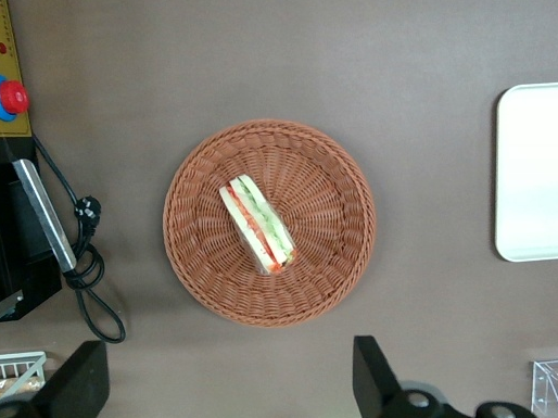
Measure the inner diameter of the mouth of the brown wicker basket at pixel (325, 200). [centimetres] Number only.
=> 27.7
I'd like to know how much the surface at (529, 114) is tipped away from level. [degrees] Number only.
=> 0
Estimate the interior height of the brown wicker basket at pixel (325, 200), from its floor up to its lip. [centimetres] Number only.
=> 4.4
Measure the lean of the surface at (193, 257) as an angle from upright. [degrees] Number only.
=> 39
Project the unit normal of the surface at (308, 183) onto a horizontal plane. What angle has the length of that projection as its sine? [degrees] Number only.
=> 6
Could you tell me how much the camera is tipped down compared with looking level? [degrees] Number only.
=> 80
